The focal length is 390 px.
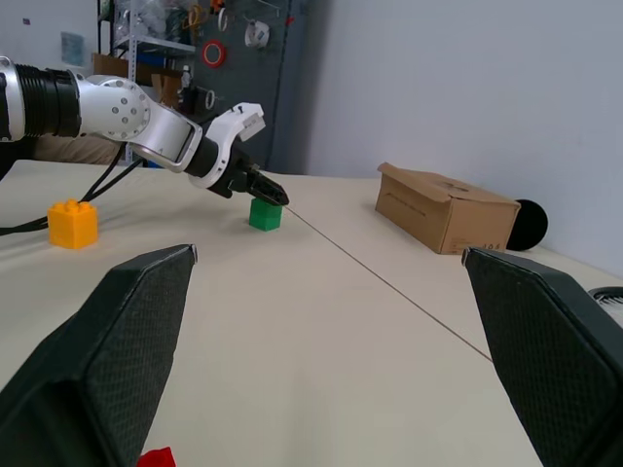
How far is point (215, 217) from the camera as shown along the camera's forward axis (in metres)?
0.51

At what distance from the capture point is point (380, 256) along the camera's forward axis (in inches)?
18.77

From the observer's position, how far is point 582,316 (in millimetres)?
62

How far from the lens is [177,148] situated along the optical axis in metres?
0.39

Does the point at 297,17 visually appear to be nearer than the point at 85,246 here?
No

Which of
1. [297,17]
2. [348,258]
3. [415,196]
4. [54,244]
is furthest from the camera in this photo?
[297,17]

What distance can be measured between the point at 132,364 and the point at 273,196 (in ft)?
1.37

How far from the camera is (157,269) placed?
0.251 ft

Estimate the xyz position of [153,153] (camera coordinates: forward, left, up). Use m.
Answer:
(0.379, 0.152, 0.077)

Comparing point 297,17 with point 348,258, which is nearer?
point 348,258

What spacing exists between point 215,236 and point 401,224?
309mm

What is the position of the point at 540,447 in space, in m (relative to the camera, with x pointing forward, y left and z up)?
(0.068, -0.042, -0.039)

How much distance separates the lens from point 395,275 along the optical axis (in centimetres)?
43.0

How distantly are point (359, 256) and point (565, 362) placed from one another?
40.3 cm

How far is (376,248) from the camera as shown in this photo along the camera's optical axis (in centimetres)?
50.2

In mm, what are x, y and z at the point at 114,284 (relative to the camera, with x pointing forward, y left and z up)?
(68, 34, -9)

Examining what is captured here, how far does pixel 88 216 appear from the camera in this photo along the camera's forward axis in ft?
1.19

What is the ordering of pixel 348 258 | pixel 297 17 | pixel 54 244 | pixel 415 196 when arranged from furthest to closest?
pixel 297 17
pixel 415 196
pixel 348 258
pixel 54 244

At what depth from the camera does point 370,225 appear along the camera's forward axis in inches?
23.43

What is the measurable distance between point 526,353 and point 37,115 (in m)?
0.36

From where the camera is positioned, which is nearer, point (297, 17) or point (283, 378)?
point (283, 378)

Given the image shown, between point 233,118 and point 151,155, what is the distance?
0.364 feet

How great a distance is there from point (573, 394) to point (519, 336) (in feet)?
0.05
